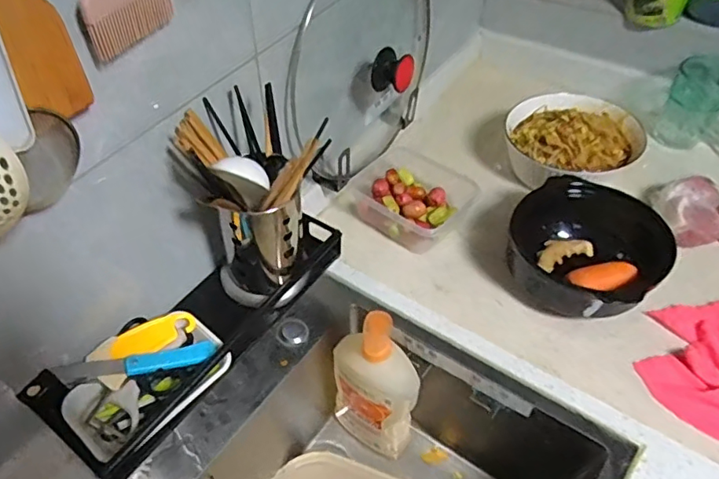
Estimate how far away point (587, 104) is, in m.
0.83
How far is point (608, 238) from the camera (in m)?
0.69
